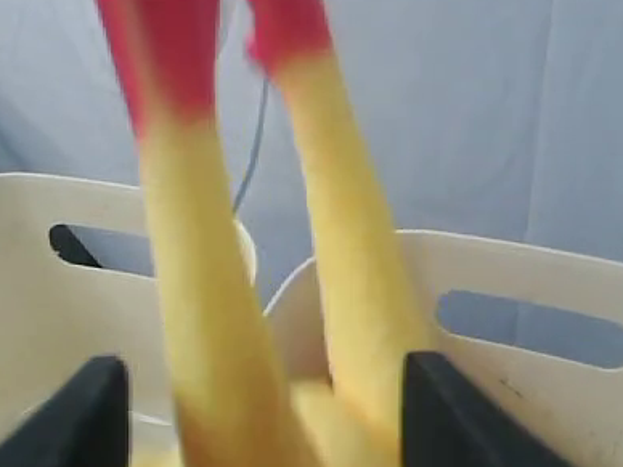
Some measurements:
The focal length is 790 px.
The front-to-back separation from the surface at (609,68) back to the surface at (21,23) is 12.7 centimetres.
The front-to-back separation from the surface at (82,389) back to the surface at (599,345) is 35.9 centimetres.
The actual distance between the surface at (479,42) and the surface at (609,68) is close to 6.6 centimetres.
